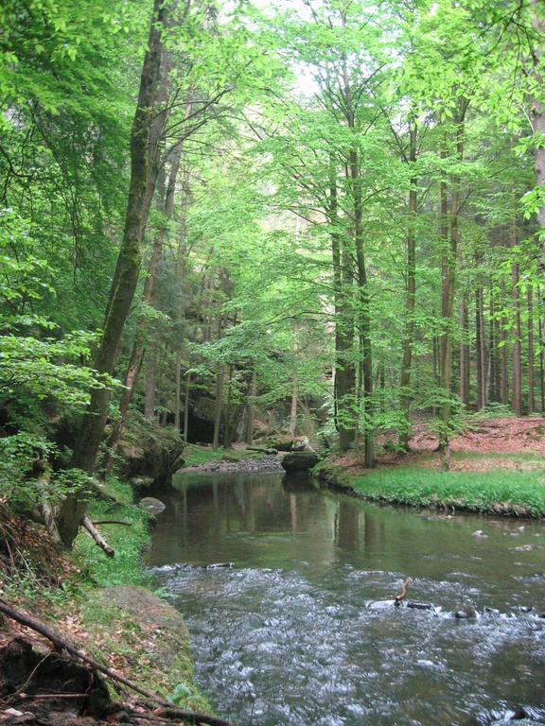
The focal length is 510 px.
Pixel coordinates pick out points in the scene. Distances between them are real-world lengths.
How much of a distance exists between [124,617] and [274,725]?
6.07 feet

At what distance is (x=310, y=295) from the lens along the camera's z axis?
1992 centimetres

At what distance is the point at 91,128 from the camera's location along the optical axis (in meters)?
8.30

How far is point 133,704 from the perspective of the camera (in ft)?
11.5

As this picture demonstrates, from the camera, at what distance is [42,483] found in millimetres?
5688

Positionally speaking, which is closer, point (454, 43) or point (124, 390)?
point (454, 43)

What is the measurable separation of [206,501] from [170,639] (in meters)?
12.5

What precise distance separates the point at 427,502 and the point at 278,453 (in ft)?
66.5

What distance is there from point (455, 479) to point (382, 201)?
9938 mm

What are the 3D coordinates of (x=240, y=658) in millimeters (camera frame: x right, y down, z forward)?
(-365, 3403, 5871)

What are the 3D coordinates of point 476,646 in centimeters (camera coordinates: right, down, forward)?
(245, 340, 612)

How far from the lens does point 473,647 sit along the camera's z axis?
6.09 metres

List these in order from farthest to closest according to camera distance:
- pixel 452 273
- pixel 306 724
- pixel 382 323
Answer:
pixel 382 323 > pixel 452 273 > pixel 306 724

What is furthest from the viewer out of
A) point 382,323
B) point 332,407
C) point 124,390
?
point 332,407

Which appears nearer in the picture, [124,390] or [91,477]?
[91,477]

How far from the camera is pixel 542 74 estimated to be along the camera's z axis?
17.4 ft

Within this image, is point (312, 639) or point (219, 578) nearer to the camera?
point (312, 639)

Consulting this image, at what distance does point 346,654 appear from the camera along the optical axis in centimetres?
593

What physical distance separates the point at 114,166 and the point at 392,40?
32.2ft

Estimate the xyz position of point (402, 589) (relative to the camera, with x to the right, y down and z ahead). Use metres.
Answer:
(1.99, 3.47, 7.82)

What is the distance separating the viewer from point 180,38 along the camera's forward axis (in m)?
6.23

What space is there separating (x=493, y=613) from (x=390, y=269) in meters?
15.6

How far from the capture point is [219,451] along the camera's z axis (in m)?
33.3
